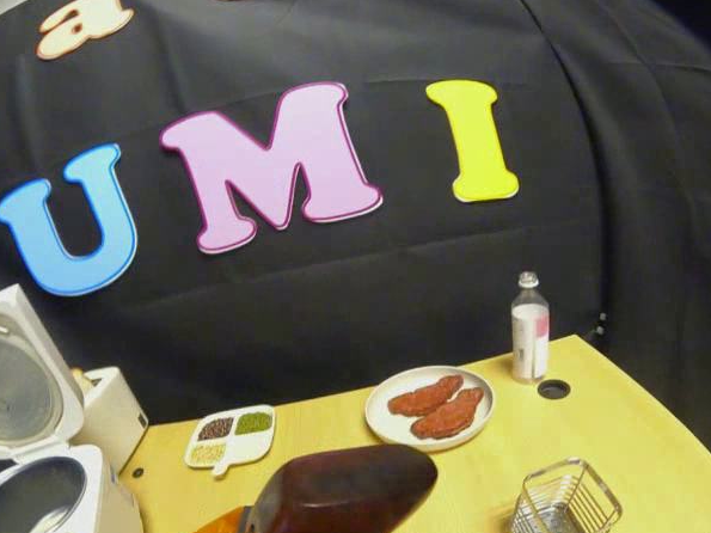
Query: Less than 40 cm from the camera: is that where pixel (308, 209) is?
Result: no
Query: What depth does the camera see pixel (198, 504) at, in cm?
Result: about 40.6 cm
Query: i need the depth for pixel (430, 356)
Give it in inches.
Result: about 31.8 in
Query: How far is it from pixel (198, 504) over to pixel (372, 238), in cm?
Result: about 60.4 cm
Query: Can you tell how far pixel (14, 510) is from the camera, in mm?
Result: about 248 mm
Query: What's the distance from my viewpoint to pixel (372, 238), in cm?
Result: about 74.3 cm
